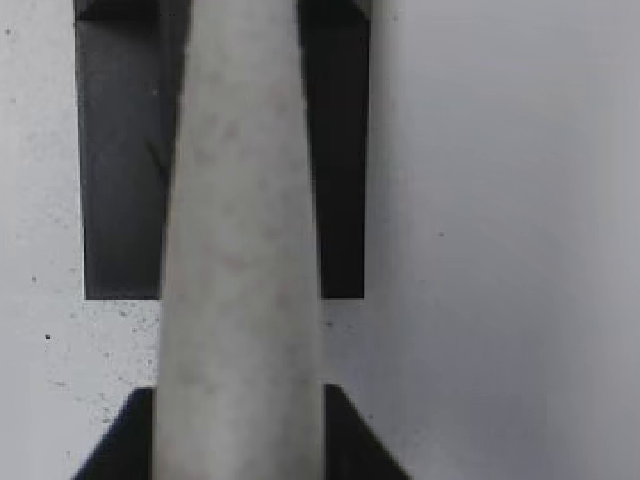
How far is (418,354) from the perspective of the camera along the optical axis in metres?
0.26

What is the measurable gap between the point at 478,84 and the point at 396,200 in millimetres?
38

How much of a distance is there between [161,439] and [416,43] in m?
0.18

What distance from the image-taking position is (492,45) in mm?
246

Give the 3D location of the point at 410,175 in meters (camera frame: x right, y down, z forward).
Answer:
(0.025, -0.018, 0.249)

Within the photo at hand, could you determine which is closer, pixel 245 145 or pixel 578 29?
pixel 245 145

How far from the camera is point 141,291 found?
0.24 m

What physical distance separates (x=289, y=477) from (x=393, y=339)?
0.17 meters

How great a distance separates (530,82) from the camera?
0.25 metres

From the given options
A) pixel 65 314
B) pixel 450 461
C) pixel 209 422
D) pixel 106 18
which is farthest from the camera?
pixel 450 461

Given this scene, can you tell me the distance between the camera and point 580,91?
0.25 metres

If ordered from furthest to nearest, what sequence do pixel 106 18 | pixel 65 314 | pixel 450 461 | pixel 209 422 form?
pixel 450 461
pixel 65 314
pixel 106 18
pixel 209 422

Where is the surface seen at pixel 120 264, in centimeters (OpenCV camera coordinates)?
(-5.5, 0.7, 23.9)

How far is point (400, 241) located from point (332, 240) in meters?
0.02

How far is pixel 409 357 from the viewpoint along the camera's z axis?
25.7 centimetres

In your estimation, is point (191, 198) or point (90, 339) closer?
point (191, 198)

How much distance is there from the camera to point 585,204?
0.839 feet

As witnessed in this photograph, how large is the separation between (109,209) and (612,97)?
0.465 feet

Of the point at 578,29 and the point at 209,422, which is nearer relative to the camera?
the point at 209,422

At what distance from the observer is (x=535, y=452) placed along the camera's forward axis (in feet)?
0.88

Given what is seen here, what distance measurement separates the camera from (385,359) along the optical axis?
25.7 centimetres

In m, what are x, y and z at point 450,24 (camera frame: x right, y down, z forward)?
(0.035, -0.058, 0.243)

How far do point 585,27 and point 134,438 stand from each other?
193 millimetres
